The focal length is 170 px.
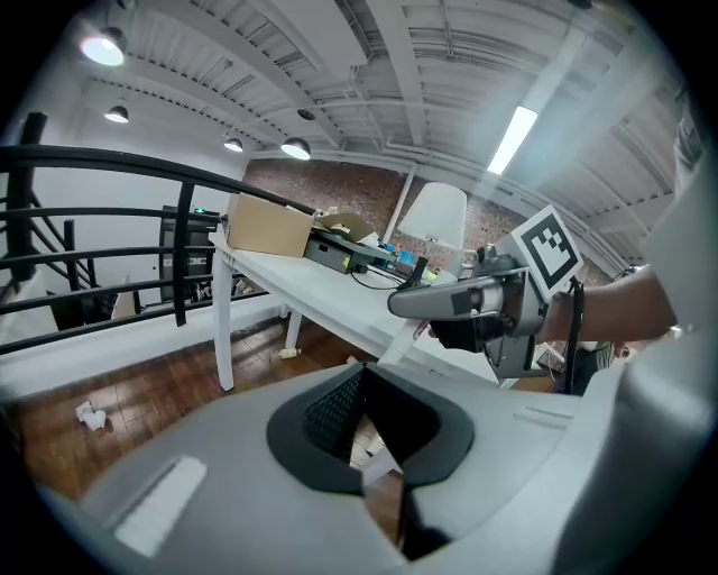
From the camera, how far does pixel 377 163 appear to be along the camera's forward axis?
309.8cm

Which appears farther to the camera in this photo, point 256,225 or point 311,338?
point 311,338

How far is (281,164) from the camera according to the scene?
13.481ft

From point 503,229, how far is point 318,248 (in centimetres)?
339.6

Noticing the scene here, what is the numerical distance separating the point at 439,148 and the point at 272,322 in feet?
12.432

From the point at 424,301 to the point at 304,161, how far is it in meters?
5.083

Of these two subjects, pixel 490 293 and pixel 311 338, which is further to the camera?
pixel 311 338

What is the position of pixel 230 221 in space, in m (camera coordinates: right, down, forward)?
(-0.335, -0.155, 0.362)

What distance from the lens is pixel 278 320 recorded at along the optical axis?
1388 millimetres

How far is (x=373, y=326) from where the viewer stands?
0.268 meters

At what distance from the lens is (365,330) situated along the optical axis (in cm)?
27.1

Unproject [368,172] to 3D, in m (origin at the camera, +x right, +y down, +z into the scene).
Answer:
(0.175, -2.322, 3.231)

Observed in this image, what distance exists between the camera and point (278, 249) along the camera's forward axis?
45.6 cm

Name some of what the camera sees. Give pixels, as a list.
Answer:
- thin white handle (395, 345)

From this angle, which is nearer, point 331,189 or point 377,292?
point 377,292

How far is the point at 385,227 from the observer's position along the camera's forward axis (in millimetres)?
3231

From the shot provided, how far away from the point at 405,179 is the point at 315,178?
7.140 feet

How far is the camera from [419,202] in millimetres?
474
